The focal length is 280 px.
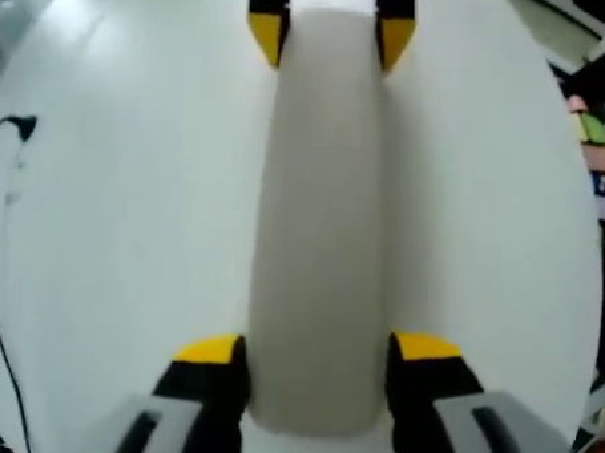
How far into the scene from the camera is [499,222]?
138mm

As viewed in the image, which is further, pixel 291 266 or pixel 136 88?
pixel 136 88

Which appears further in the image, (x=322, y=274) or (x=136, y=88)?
(x=136, y=88)

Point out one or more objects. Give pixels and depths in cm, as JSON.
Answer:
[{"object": "white table", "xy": [124, 203], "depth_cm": 16.6}]

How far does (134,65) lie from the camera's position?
0.198 m

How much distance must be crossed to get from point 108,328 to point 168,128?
0.487 feet

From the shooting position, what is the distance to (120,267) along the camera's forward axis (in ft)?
0.514

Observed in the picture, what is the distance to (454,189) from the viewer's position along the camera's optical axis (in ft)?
0.478

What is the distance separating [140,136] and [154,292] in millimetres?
115

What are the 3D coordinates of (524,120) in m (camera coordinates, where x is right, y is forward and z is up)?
(0.169, 0.150, 0.079)

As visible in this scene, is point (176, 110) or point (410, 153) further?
point (176, 110)

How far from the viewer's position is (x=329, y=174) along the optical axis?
0.108 m

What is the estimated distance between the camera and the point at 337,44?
12.9cm

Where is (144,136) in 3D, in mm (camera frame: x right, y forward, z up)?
(-119, 176, 65)

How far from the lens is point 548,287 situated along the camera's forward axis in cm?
12.5

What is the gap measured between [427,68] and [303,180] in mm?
144

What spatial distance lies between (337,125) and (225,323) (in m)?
0.117

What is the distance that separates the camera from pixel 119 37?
218 mm
